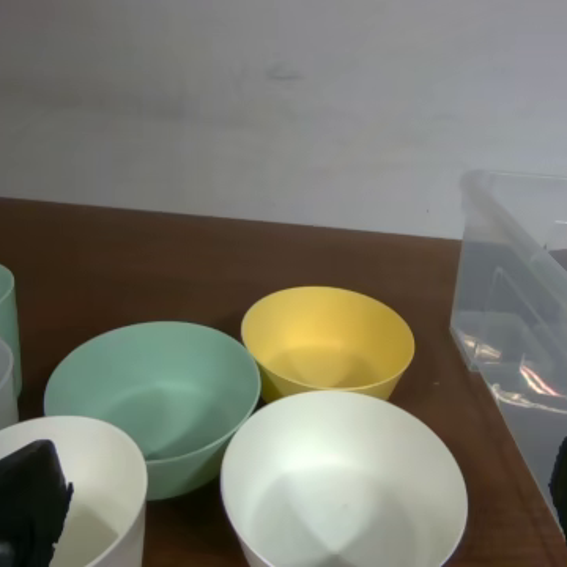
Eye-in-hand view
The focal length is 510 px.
**Question:** How must the white bowl @ (x=347, y=490) translate in the camera frame (left/right, up/down, forward/back) to arrive where the teal bowl @ (x=161, y=378) is? Answer in centimetres.
**Answer:** left by 12.3 / up by 5.2 / forward by 5.9

**Question:** Tell me whether the yellow bowl @ (x=329, y=340) is left or right of the teal bowl @ (x=161, y=378) in the image.
**Answer:** right

**Question:** From the white bowl @ (x=347, y=490), is the yellow bowl @ (x=329, y=340) down or up in the frame?
**Answer:** up

